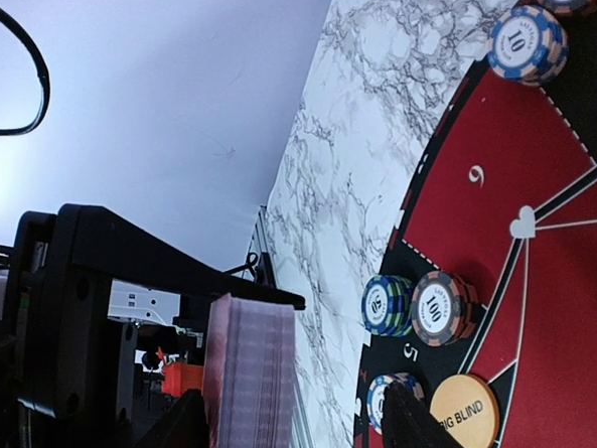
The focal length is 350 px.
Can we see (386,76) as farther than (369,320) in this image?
Yes

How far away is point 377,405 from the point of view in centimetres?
19.9

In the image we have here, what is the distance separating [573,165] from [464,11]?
137 mm

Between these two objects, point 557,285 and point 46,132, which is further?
point 46,132

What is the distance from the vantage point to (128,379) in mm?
133

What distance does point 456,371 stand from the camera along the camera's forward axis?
0.164 meters

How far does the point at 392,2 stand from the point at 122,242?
0.318 m

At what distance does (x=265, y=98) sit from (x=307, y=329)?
0.378 metres

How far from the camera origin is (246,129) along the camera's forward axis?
1.912 feet

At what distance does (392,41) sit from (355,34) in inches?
3.70

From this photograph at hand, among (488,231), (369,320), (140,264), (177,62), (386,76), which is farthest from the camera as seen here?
(177,62)

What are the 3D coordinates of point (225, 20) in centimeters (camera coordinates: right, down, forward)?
(-11.1, -31.1, 46.1)

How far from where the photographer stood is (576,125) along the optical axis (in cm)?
11.4

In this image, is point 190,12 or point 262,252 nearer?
point 190,12

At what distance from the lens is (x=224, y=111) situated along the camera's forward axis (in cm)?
55.6

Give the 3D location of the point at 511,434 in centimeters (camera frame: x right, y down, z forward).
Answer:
(9.9, 9.7, 11.9)

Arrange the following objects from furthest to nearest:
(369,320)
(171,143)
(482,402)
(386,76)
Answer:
(171,143), (386,76), (369,320), (482,402)

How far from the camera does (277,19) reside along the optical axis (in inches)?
18.66

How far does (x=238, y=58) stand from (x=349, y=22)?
0.208 metres

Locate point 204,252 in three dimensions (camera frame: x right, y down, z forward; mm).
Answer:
(-203, 61, 733)

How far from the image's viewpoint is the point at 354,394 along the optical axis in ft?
0.854

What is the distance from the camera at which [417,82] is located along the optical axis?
0.237 meters

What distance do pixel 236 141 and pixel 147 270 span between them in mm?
522
